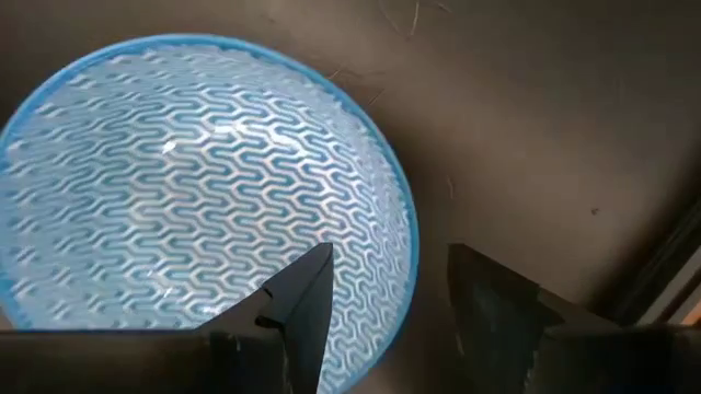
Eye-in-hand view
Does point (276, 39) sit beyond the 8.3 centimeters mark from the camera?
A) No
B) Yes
B) Yes
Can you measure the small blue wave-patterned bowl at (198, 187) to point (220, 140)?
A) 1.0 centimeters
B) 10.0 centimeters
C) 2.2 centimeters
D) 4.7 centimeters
C) 2.2 centimeters
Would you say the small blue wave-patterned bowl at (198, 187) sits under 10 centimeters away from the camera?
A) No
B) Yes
A) No
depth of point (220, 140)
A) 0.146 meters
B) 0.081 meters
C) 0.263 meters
A) 0.146 meters
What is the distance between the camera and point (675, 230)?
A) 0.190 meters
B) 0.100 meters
A) 0.190 meters
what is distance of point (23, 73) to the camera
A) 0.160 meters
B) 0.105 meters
A) 0.160 meters
